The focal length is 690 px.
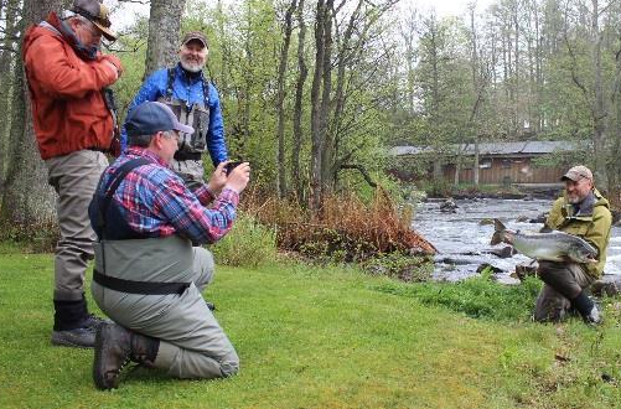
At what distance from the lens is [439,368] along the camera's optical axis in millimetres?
3894

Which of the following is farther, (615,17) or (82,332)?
(615,17)

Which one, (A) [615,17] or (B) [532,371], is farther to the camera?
(A) [615,17]

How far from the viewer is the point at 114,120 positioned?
13.9ft

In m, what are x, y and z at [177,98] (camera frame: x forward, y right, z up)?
(5.10, -0.96, 0.77)

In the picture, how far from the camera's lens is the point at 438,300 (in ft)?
20.2

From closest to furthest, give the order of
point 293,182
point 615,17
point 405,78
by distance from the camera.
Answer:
point 293,182 < point 405,78 < point 615,17

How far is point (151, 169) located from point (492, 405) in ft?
6.58

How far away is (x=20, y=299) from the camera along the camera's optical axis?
5.18 metres

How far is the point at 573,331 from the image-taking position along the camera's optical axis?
17.5 feet

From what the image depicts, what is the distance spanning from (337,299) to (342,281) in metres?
1.33

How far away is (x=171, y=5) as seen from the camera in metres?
7.17

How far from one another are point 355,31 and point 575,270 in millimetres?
10482

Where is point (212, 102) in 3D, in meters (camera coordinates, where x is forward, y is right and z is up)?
(5.37, -0.75, 0.79)

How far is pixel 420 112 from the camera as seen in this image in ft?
138

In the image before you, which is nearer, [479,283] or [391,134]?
[479,283]

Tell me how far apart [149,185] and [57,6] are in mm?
5676

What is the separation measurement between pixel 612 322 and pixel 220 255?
428 cm

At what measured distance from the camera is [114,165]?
3320 millimetres

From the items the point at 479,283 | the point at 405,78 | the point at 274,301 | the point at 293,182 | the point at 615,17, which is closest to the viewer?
the point at 274,301

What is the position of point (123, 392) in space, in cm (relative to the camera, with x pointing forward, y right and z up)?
(323, -85, -86)

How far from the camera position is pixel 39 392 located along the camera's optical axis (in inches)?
127

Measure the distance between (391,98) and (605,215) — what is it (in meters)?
14.3
